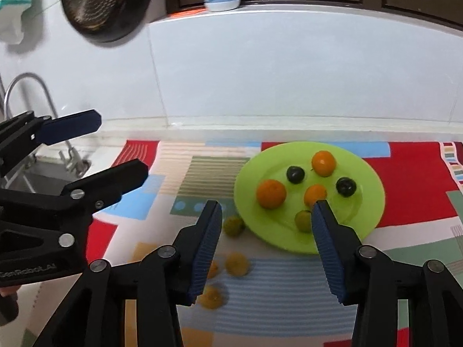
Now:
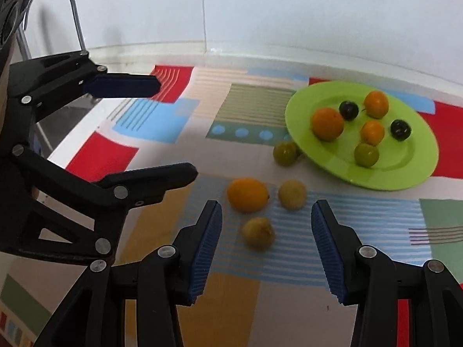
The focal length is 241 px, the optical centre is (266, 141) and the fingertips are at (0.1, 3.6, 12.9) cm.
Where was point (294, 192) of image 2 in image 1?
[235, 264]
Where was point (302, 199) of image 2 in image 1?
[244, 268]
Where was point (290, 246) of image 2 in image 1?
[238, 306]
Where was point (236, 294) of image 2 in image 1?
[198, 341]
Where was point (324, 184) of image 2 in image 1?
[268, 252]
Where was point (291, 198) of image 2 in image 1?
[233, 269]
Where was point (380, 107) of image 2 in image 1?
[325, 167]
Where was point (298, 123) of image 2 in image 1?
[246, 195]
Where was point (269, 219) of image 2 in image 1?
[220, 284]
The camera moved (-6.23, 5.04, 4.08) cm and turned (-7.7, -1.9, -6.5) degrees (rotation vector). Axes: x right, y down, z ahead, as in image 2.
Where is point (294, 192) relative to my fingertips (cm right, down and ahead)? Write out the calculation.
Match in image 1: (235, 264)
Lens distortion: significant, but it mostly cancels in the depth
Without the rotation = (235, 264) rotated by (7.7, 1.9, 6.5) degrees = (233, 222)
Shift in x = 233 - 294 = -61 px
Pixels from centre = 233 - 266 = -33 px
Depth = (focal length · move right - pixels from centre · move ahead) / shift = (241 · (-6.23) - (-33) · 4.08) / (-61) = (-1501.43 - (-134.64)) / (-61) = -1366.79 / (-61) = 22.4 cm
Right of the camera = (x - centre x) · depth / focal length = (294 - 266) · 22.4 / 241 = 2.6 cm
Down from the camera = (y - centre y) · depth / focal length = (192 - 141) · 22.4 / 241 = 4.7 cm
From the fingertips = (right, down, depth) - fingertips = (2.6, 4.7, 22.4) - (0.1, 3.6, 12.9) = (2.5, 1.1, 9.5) cm
Between the fingers? no
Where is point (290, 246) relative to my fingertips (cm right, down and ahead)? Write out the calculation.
Match in image 1: (238, 306)
Lens distortion: too large to triangulate
Depth by eye ≈ 19.5 cm
Right of the camera ≈ 2.1 cm
Down from the camera ≈ 9.2 cm
From the fingertips = (right, down, depth) - fingertips = (2.1, 9.2, 19.5) - (0.1, 3.6, 12.9) = (2.0, 5.6, 6.6) cm
Between the fingers? no
